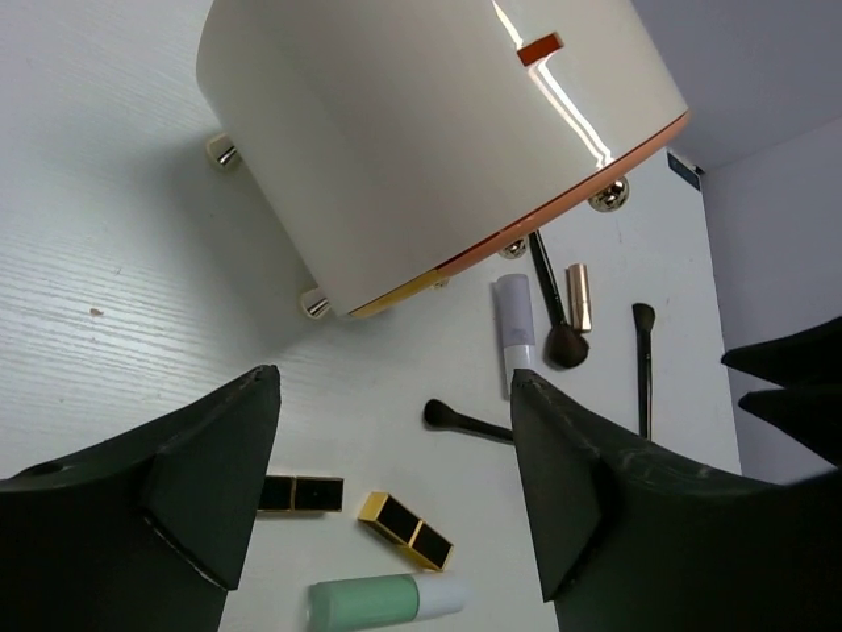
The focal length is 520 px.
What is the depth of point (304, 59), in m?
0.230
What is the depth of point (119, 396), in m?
0.305
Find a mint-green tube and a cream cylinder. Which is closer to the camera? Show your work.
Mint-green tube: at (370, 602), depth: about 34.2 cm
Cream cylinder: at (411, 134), depth: about 22.3 cm
Compare the depths: 22.3 < 34.2
Closer to the camera: cream cylinder
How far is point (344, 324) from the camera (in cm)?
40.9
